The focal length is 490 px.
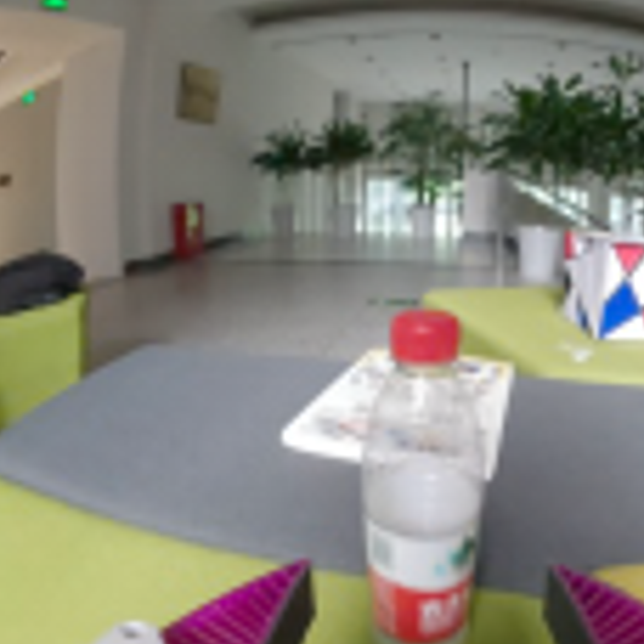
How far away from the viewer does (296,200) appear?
692.8cm

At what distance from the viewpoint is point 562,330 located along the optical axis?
962 mm

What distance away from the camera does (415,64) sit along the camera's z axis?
696.7cm

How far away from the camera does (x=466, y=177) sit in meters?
4.811

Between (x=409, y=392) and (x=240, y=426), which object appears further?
(x=240, y=426)

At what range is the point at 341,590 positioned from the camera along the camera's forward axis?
339 mm

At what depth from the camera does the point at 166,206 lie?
192.79 inches

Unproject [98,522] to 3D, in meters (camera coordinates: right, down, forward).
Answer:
(-0.237, 0.189, 0.434)

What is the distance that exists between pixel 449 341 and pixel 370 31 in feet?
21.963

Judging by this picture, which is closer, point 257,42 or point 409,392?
point 409,392

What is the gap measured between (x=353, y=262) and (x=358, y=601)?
4256 mm

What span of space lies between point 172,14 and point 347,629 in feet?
18.095

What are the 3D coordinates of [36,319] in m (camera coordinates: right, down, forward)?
(-0.935, -0.040, 1.393)

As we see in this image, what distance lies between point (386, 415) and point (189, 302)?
123.55 inches

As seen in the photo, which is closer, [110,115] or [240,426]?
[240,426]

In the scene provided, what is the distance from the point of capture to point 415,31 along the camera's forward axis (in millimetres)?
5541

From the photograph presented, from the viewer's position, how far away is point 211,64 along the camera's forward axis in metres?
5.094
